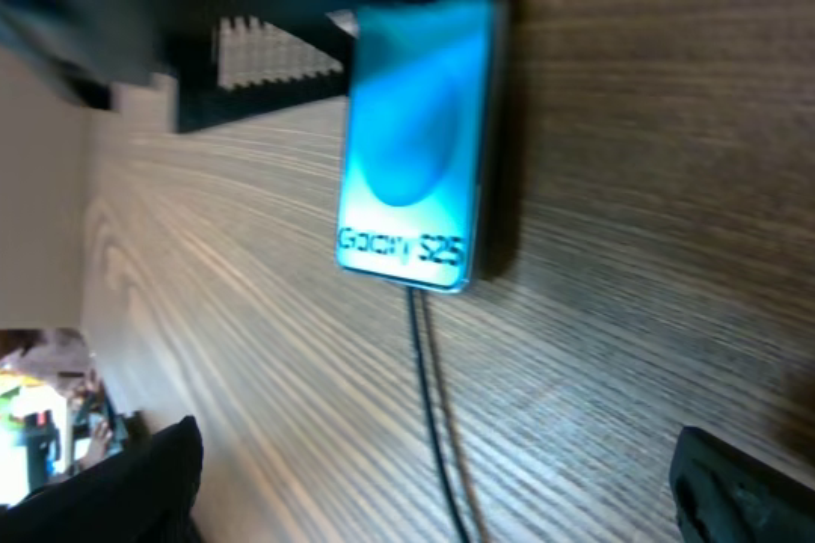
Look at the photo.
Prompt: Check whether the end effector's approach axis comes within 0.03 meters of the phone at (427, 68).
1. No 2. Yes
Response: 1

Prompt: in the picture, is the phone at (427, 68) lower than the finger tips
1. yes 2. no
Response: 2

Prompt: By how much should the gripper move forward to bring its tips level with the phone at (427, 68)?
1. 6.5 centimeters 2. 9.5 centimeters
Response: 2

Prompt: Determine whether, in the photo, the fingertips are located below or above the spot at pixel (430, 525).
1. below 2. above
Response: 2

